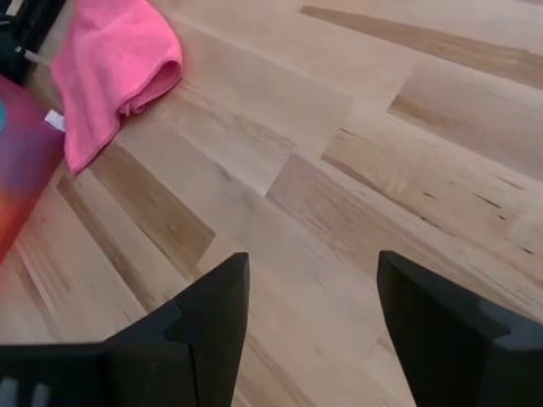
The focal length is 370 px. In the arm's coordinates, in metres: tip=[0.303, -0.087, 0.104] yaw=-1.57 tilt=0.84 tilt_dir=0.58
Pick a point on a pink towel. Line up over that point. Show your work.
Pink towel: at (119, 60)
Spot straight below the gripper: (410, 293)
Error right in the image: about -0.240 m
Error up in the image: about 0.226 m
Image right, in the arm's axes = (cos(yaw), sin(yaw)) = (cos(-1.57), sin(-1.57)) = (0.001, -1.000)
Image up, in the arm's axes = (-sin(yaw), cos(yaw)) = (1.000, 0.001)
Move = error right * image right + error up * image up = -0.240 * (0.001, -1.000) + 0.226 * (1.000, 0.001) = (0.226, 0.240) m
Goal = tip + move = (0.303, -0.087) + (0.226, 0.240) = (0.529, 0.153) m
Length of the move = sqrt(0.226^2 + 0.240^2) = 0.330 m
Lined up before moving (within 0.02 m)? 0.330 >= 0.02, so no
